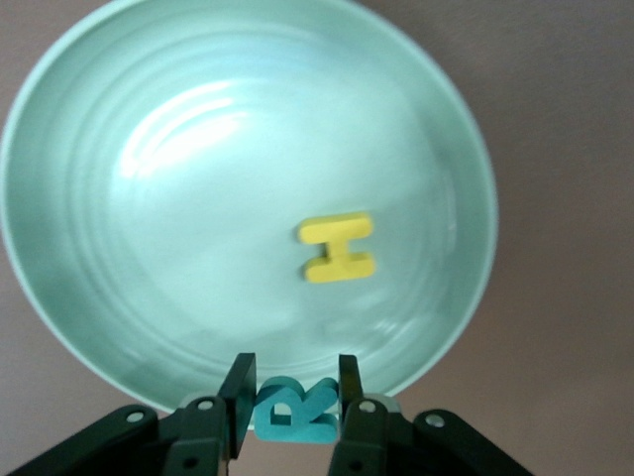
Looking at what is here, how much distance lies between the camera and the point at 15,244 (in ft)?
0.507

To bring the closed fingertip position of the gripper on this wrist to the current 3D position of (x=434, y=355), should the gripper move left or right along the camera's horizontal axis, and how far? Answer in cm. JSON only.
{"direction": "right", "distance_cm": 6.4}

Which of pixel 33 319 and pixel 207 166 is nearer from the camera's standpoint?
pixel 207 166

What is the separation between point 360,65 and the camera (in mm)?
144

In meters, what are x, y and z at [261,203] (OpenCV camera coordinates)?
(-0.027, -0.017, 0.173)

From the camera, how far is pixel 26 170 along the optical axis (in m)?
0.148

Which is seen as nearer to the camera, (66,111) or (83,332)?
(66,111)

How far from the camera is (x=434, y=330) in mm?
182

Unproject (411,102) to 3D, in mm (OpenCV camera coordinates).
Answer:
(35, -54, 147)

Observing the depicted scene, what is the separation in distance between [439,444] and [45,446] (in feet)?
0.857

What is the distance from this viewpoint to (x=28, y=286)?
16.2 cm

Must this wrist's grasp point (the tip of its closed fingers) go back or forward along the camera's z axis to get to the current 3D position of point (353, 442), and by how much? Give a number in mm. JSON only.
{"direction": "back", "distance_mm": 71}

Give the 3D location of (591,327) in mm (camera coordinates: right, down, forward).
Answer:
(151, 48, 212)

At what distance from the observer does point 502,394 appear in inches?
9.09

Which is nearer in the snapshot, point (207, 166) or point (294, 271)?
point (207, 166)

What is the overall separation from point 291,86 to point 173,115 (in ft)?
0.164

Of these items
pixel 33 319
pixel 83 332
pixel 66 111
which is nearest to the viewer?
pixel 66 111

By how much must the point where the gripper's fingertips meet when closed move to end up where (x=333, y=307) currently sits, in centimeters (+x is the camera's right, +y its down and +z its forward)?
(1.7, -2.9, 3.1)

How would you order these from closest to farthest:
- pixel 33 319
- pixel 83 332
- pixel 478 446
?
pixel 478 446 → pixel 83 332 → pixel 33 319

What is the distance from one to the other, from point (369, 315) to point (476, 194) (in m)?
0.081

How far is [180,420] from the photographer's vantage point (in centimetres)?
11.5

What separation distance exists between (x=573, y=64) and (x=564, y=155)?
3.7 cm

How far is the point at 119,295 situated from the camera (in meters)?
0.188

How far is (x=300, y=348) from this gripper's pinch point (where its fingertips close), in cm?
4.1

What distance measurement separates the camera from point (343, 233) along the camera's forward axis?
170mm

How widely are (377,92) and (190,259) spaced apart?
113 mm

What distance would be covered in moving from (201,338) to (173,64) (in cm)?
13.2
